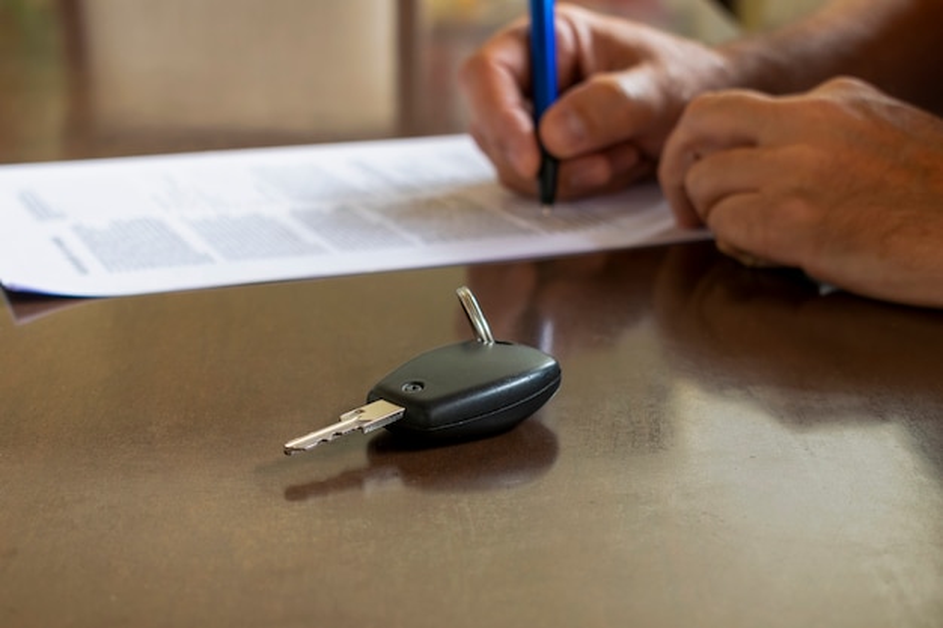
is the car key over 0.9 inches wide
Yep
What's the depth of the car key in this frame?
23.2 inches
What's the as-the-crow-flies distance from the key ring at <475, 315> to the metal key blade at <348, 425>?
2.4 inches
Tell me the distance from the camera to the metal key blade.
23.1 inches
